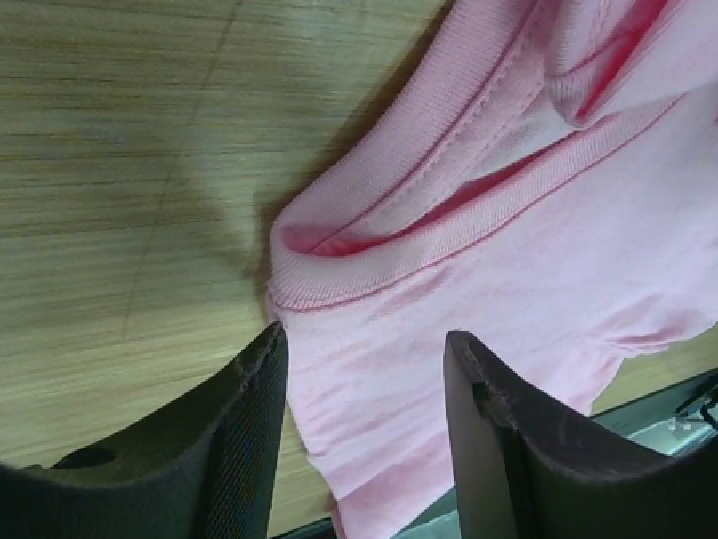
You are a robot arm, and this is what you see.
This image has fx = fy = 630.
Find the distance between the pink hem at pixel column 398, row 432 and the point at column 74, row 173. Roughly 19.9 cm.
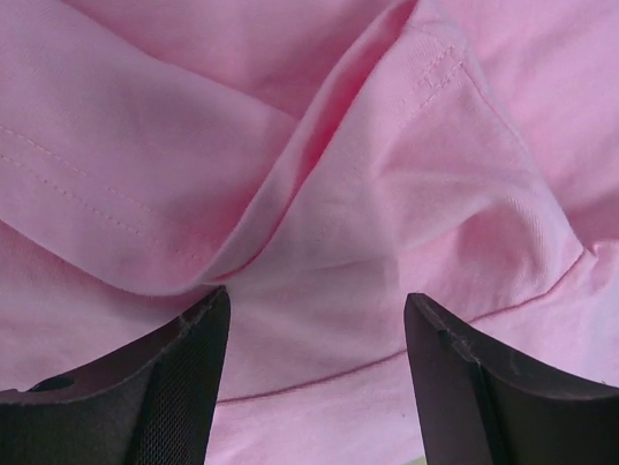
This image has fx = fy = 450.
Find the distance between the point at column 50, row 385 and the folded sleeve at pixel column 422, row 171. Roughly 12.2 cm.
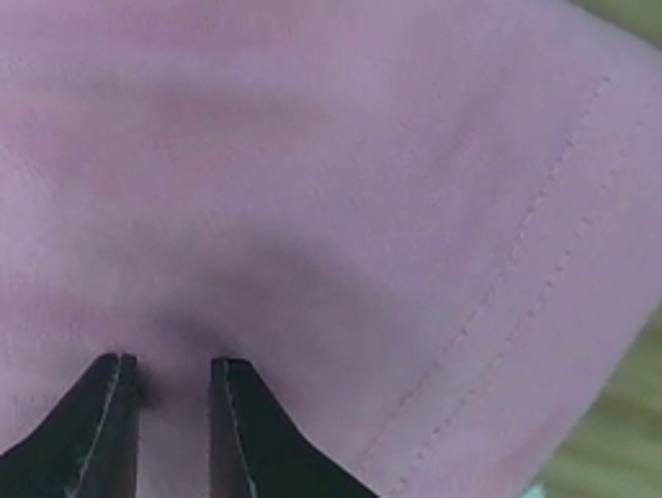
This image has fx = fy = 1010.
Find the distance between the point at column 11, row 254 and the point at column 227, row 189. Roughly 3.4 cm.
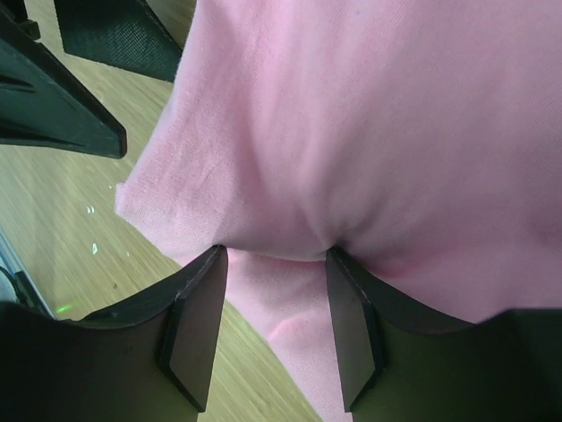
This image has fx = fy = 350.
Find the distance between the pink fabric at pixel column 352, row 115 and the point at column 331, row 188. Roughly 2.7 cm.
